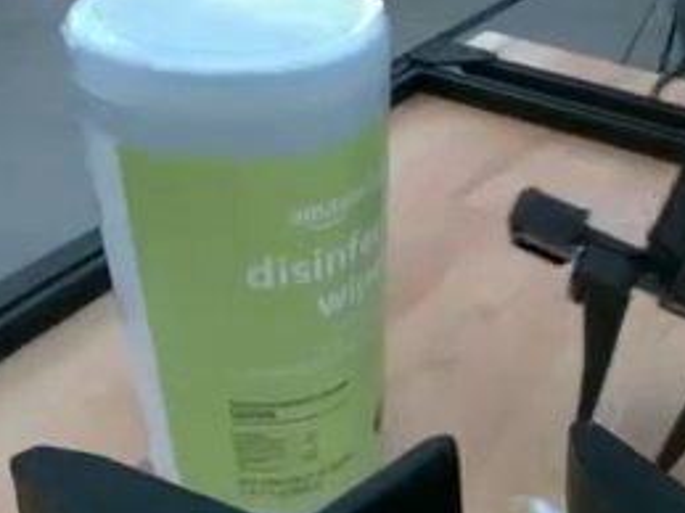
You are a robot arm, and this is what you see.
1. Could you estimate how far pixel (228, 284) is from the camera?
Approximately 12.1 inches.
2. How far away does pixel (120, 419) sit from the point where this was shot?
Approximately 17.7 inches.
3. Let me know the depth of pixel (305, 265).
Approximately 12.0 inches.
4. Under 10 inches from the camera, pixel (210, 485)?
No.
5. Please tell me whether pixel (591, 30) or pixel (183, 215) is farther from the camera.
Pixel (591, 30).
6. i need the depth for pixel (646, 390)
Approximately 17.9 inches.
